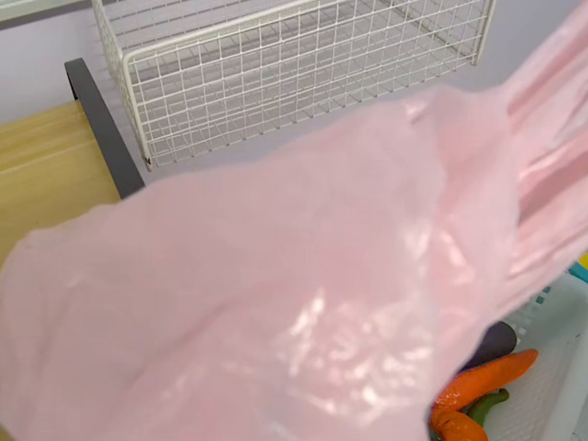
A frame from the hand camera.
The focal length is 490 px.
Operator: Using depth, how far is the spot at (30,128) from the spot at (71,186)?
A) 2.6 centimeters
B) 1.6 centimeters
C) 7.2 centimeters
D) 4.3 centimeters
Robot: C
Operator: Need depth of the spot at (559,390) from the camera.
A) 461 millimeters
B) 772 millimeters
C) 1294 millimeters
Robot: A
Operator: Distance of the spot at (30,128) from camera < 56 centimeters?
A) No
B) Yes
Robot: B
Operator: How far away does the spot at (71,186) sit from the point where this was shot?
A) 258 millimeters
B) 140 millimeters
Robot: A
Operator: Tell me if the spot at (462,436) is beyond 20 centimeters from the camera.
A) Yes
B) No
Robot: A
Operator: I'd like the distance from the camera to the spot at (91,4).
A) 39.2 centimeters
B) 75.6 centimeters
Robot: A
